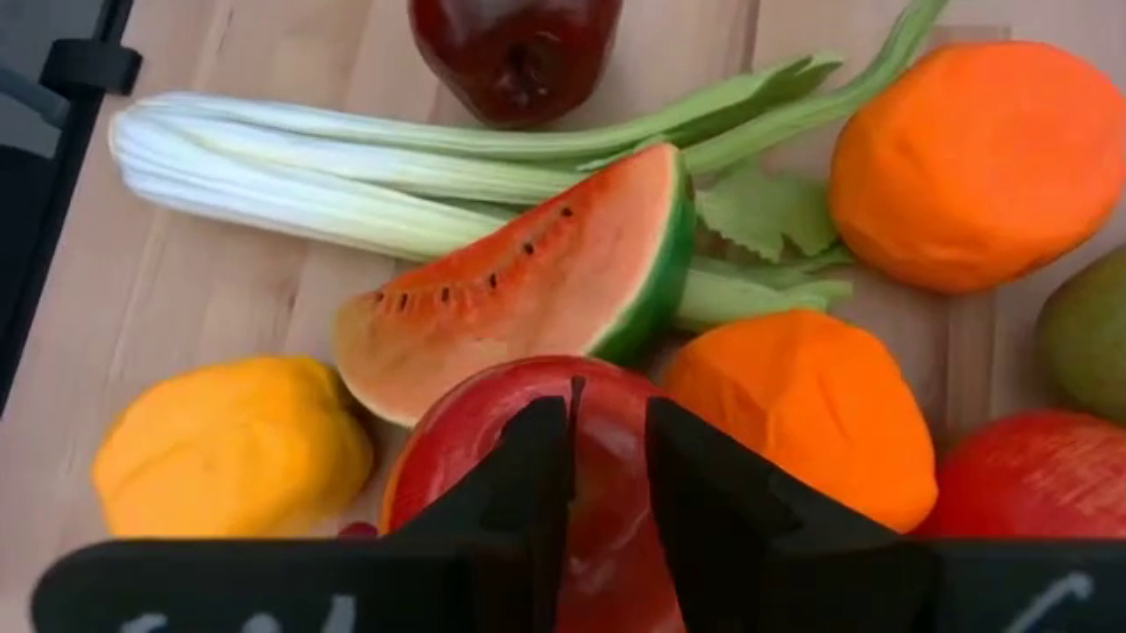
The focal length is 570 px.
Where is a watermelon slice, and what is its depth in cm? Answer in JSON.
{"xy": [565, 287], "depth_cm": 17.4}
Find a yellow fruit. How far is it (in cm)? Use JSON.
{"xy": [233, 458], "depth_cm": 17.6}
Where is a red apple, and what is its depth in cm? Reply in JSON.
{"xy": [616, 591], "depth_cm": 10.2}
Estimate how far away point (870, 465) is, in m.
0.14
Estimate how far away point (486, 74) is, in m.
0.20
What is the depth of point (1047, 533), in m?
0.13
